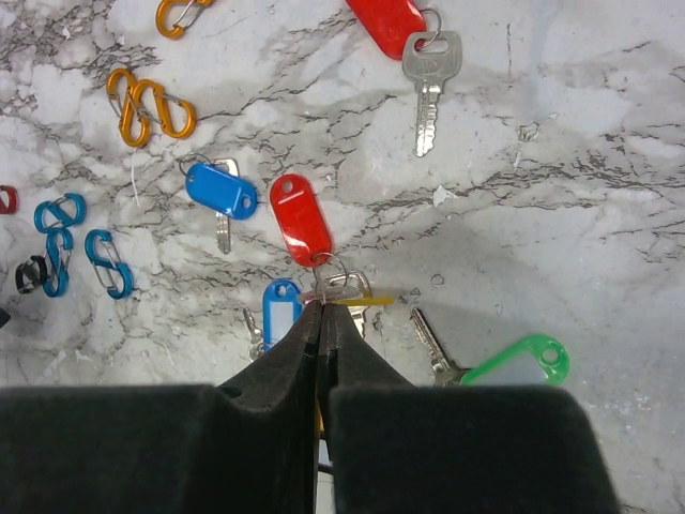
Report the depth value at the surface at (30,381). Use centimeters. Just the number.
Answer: 32.7
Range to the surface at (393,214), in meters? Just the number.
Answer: 0.195
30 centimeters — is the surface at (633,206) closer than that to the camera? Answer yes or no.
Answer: Yes.
